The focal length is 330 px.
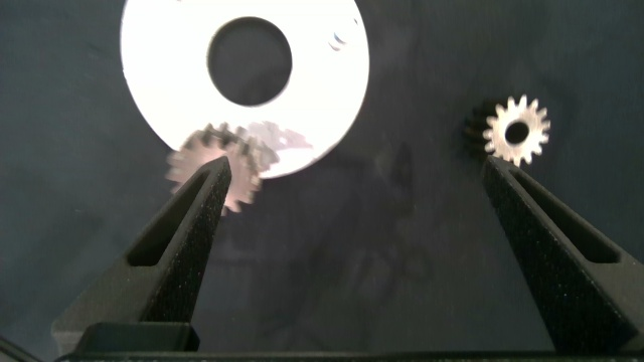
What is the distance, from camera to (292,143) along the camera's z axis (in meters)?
0.201

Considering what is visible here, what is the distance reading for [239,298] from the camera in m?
0.232

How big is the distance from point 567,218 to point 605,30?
0.629 ft

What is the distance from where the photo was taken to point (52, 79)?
18.7 cm

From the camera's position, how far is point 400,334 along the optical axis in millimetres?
251

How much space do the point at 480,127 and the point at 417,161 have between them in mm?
43

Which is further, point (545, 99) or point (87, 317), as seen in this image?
point (545, 99)

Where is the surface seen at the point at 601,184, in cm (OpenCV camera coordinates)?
(19.7, 0.2, 23.2)

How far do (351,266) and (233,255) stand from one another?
83 mm

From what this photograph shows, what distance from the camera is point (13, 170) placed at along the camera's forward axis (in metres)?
0.198

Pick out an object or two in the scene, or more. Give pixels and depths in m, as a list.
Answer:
- disc [332,91]: 0.195 m

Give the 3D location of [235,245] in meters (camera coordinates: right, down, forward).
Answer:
(-0.062, 0.044, 0.222)

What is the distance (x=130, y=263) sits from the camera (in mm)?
77

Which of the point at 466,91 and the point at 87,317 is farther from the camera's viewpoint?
the point at 466,91

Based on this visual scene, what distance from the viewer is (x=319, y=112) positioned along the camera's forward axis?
197mm

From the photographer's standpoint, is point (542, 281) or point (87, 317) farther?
point (542, 281)

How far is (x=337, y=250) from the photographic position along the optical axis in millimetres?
229

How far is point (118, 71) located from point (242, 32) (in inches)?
2.98
